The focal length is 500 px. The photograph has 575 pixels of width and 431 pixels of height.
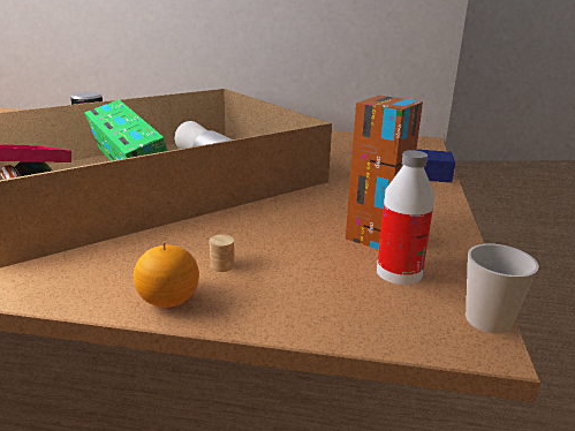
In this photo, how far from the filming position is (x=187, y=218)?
83.5 cm

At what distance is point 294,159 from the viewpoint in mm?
932

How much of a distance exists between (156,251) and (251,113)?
644 mm

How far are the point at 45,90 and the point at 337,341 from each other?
128.3 cm

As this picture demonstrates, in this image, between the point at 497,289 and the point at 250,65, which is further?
the point at 250,65

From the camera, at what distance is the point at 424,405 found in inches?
58.91

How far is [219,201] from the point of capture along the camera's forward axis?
86.2 centimetres

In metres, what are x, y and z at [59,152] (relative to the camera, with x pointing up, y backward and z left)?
(0.102, -0.819, 0.370)

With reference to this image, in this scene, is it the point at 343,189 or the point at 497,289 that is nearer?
the point at 497,289

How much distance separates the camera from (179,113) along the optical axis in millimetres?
1191

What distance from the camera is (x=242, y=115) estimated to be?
1200 millimetres

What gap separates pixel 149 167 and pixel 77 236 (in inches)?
5.65

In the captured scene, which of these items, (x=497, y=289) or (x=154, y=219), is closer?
(x=497, y=289)

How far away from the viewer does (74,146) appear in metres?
1.073

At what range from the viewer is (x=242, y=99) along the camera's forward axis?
1.184 meters

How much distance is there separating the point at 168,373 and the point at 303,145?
99.6 centimetres

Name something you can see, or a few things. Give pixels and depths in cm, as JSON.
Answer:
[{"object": "tray", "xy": [19, 153], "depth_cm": 77.9}, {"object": "cup", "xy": [494, 289], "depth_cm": 54.6}, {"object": "box", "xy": [439, 165], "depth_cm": 101.0}]

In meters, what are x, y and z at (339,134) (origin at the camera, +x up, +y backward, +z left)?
(0.216, -1.335, -0.138)
